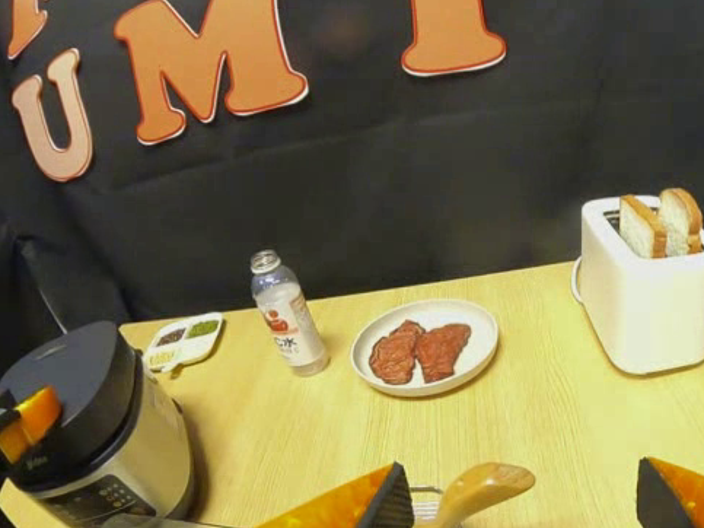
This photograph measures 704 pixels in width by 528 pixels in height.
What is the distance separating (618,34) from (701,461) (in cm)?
70.8

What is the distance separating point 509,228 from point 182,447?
2.149 ft

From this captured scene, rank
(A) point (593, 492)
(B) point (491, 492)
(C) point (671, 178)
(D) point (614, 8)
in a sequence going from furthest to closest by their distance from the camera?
(C) point (671, 178) → (D) point (614, 8) → (A) point (593, 492) → (B) point (491, 492)

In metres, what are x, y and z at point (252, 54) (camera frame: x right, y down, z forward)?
(-0.199, -0.394, 0.721)

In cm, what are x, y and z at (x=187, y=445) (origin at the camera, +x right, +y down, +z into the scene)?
(-21.8, 23.8, 50.5)

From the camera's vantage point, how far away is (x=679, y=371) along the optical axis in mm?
418

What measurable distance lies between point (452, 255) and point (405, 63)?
0.397 metres

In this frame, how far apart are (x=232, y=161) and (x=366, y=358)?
0.468 meters

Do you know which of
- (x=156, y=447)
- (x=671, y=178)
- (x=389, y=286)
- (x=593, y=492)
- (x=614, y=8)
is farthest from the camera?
(x=389, y=286)

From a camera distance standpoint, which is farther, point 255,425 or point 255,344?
point 255,344

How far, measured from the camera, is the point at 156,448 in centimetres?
42.6

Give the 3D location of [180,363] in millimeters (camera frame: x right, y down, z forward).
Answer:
(-328, 197, 799)

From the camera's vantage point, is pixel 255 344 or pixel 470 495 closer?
pixel 470 495

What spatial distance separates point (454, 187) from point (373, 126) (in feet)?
0.600

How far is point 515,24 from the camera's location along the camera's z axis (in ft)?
2.023

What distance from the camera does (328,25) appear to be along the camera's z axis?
26.78 inches

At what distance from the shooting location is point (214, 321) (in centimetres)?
90.6

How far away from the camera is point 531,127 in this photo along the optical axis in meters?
0.694

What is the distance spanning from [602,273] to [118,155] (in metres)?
0.924

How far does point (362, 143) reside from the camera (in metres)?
0.772

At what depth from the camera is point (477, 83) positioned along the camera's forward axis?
68.2 centimetres

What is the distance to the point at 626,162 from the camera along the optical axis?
67.9cm
